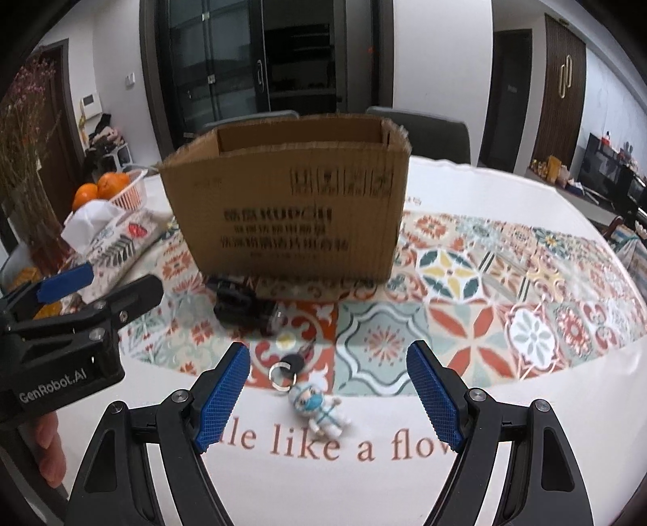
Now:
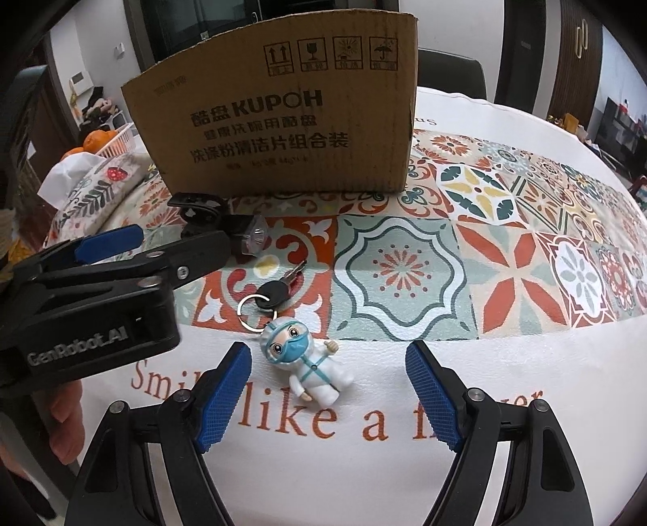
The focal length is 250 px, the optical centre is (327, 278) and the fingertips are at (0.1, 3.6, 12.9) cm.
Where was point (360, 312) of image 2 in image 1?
[355, 377]
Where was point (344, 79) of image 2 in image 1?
[350, 202]
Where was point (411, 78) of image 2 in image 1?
[401, 200]
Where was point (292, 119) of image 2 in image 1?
[307, 227]
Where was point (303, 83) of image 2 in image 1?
[318, 202]
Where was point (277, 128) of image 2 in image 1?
[294, 232]
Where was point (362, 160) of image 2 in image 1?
[358, 259]
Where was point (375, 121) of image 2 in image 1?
[370, 233]
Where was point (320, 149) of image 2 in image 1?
[327, 251]
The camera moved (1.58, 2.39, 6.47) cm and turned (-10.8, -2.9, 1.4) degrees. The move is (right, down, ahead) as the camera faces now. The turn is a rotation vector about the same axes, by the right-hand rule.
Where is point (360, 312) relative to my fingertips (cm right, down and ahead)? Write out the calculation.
Same point in image 1: (355, 377)
Lens distortion: too large to triangulate
Depth ≈ 14.4 cm
Right of the camera = (x - centre x) × depth / focal length = (360 - 327) × 14.4 / 250 = 1.9 cm
Down from the camera = (y - centre y) × depth / focal length = (312 - 278) × 14.4 / 250 = 2.0 cm
From the fingertips = (right, down, depth) - fingertips = (1.9, 2.0, 14.4) - (0.1, 3.6, 12.9) = (1.8, -1.6, 1.5) cm
If I closed now, would that point be between the fingertips? no
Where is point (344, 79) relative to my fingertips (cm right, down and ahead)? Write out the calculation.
Same point in image 1: (350, 202)
Lens distortion: too large to triangulate
Depth ≈ 11.9 cm
Right of the camera ≈ 1.1 cm
Down from the camera ≈ -12.4 cm
From the fingertips = (right, down, depth) - fingertips = (1.1, -12.4, 11.9) - (0.1, 3.6, 12.9) = (1.0, -16.0, -1.0) cm
If I closed now, would that point be between the fingertips? no
